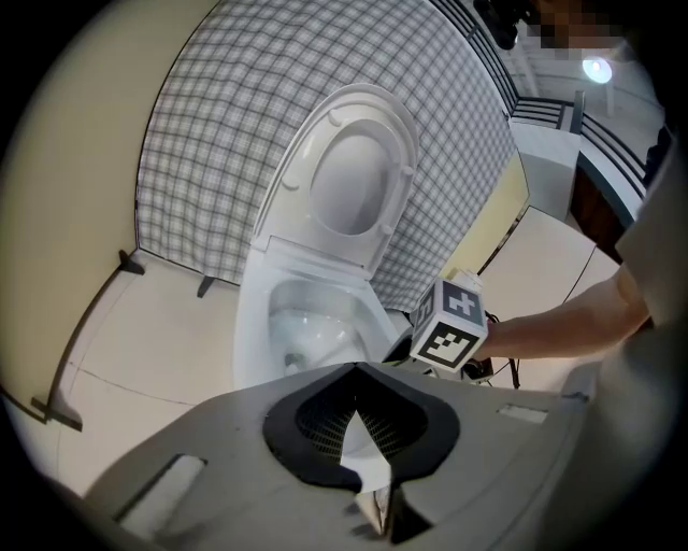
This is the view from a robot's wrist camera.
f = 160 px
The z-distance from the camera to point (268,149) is 45.6 centimeters.
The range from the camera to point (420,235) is 90.0 centimeters.
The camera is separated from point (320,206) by 42.5 centimeters.
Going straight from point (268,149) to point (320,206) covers 33.1 centimeters.
